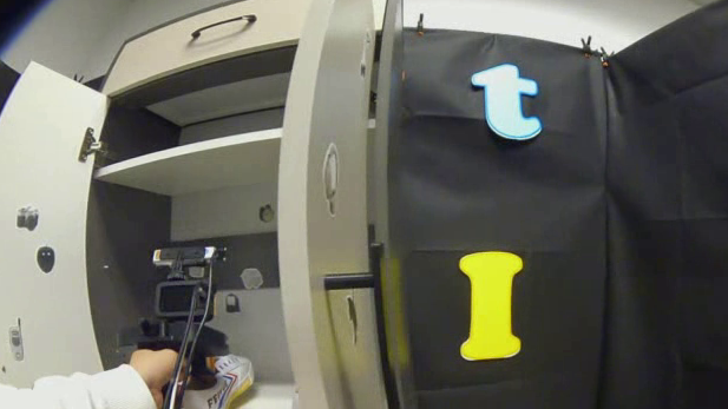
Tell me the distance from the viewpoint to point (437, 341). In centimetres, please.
95.1 centimetres
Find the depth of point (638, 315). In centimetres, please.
76.3 centimetres
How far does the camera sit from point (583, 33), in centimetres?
118.9 centimetres
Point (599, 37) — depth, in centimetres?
118.0 centimetres
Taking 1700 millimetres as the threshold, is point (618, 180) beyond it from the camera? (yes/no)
No
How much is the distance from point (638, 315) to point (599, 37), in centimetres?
122.3 centimetres
